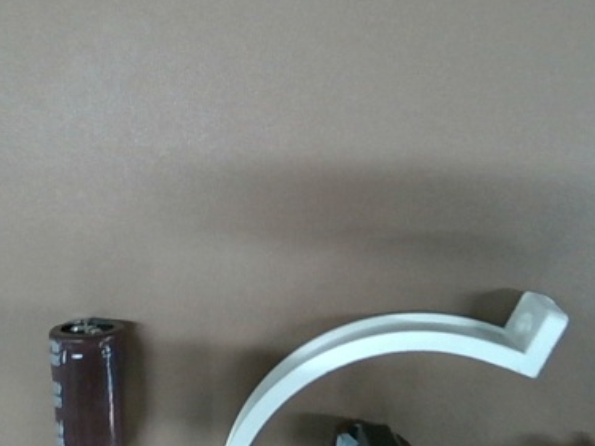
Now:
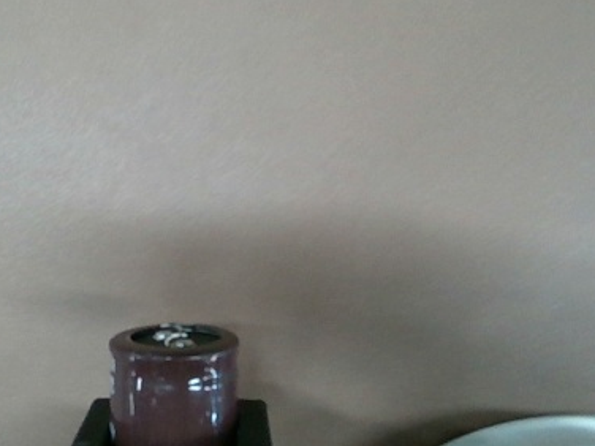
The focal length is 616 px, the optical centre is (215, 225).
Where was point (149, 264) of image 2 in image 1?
[85, 235]
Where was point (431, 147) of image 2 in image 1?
[274, 128]
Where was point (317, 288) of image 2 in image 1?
[203, 239]
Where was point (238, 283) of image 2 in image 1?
[148, 242]
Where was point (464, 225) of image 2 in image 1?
[304, 182]
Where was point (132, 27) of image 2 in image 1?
[51, 67]
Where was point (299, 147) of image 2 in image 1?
[179, 139]
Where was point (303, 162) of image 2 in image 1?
[183, 150]
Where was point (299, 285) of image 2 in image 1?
[191, 238]
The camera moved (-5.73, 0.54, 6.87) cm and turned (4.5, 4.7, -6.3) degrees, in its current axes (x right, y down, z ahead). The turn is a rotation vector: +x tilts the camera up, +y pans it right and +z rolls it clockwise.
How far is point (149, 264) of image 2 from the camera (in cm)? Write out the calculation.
Same point in image 1: (85, 235)
Lens distortion: small
Corrected for the turn = (85, 235) rotated by (-4.5, -4.7, 6.3) degrees = (28, 267)
Parallax in x = 28 - 149 = -121 px
Pixels from centre = 28 - 215 = -187 px
Depth = (focal length * move right - pixels from centre * move ahead) / parallax = (616 * (-5.73) - (-187) * 6.87) / (-121) = (-3529.68 - (-1284.69)) / (-121) = -2244.99 / (-121) = 18.6 cm
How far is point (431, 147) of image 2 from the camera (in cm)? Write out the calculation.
Same point in image 1: (274, 128)
Lens distortion: small
Corrected for the turn = (274, 128) rotated by (-4.5, -4.7, 6.3) degrees = (231, 182)
Parallax in x = 231 - 431 = -200 px
Pixels from centre = 231 - 215 = 16 px
Depth = (focal length * move right - pixels from centre * move ahead) / parallax = (616 * (-5.73) - 16 * 6.87) / (-200) = (-3529.68 - 109.92) / (-200) = -3639.6 / (-200) = 18.2 cm
